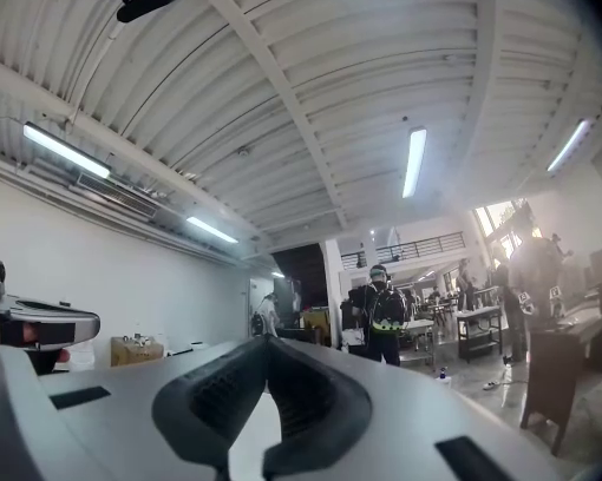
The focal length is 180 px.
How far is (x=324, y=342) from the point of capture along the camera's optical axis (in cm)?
299.0

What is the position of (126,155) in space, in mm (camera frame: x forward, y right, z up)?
(1222, -1751, 931)

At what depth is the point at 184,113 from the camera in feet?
4.017

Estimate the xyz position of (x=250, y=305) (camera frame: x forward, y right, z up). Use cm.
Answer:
(491.4, -145.5, -195.1)

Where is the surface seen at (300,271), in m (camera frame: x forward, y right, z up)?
(4.379, -0.006, -0.775)

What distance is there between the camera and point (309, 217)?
9.636 feet

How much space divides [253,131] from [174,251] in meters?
2.886

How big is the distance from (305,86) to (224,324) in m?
4.710

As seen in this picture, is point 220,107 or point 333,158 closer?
point 220,107

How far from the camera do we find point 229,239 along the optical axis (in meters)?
3.039

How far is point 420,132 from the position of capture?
138.9 cm

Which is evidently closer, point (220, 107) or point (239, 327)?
point (220, 107)

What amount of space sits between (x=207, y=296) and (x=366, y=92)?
4.409 meters

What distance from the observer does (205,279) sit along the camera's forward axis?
368.3cm

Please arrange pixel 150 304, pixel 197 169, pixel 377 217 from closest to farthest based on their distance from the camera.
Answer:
pixel 197 169 → pixel 150 304 → pixel 377 217

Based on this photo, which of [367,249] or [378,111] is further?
[367,249]

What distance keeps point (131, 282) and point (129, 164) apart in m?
1.939

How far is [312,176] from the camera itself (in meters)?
2.304

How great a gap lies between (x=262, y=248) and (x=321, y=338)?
2298mm

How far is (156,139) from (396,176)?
3.032m

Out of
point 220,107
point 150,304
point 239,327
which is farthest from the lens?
point 239,327

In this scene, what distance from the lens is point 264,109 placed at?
138.0 cm

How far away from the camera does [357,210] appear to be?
319.0 cm
